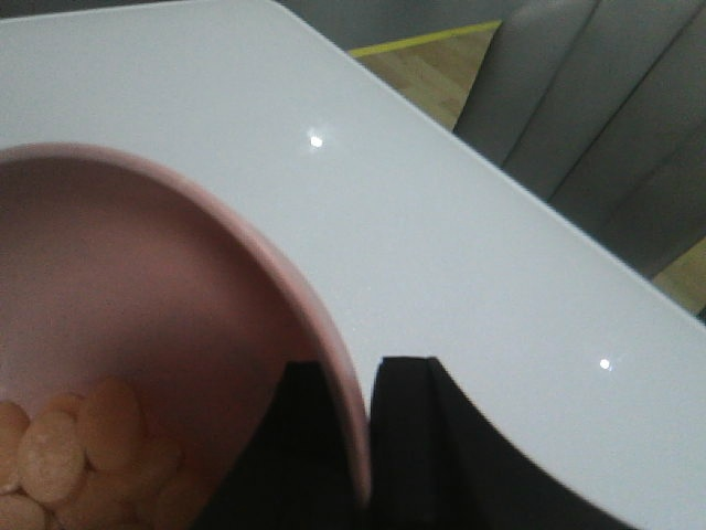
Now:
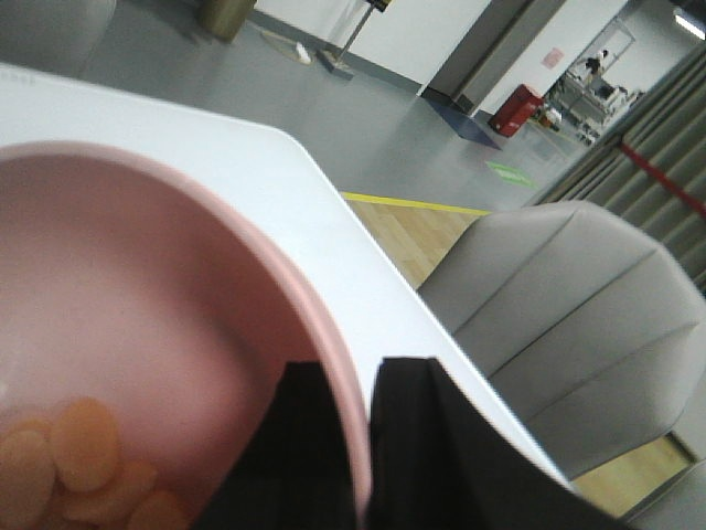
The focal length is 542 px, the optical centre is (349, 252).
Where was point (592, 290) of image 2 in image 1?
[650, 66]
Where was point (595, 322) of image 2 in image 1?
[658, 101]
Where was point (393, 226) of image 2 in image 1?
[421, 68]
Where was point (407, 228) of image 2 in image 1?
[437, 64]
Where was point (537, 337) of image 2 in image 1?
[597, 136]
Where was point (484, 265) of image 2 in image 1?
[521, 75]
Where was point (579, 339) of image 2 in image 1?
[644, 124]
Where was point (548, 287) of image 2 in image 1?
[599, 77]
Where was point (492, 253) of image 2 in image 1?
[527, 58]
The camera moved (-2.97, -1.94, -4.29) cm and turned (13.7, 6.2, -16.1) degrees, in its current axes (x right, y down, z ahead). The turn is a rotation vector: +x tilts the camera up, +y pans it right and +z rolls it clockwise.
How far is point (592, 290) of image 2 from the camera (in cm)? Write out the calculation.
Same point in image 1: (650, 66)
Lens distortion: small
Corrected for the turn = (650, 66) rotated by (-13.7, -6.2, 16.1) degrees = (588, 281)
Parallax in y = 281 - 290 = -9 px, too small to triangulate
Depth by eye: about 105.0 cm
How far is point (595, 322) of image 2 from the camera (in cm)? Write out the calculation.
Same point in image 1: (658, 101)
Lens distortion: small
Corrected for the turn = (658, 101) rotated by (-13.7, -6.2, 16.1) degrees = (590, 313)
Parallax in y = 313 - 322 = -9 px, too small to triangulate
Depth by eye: about 102.6 cm
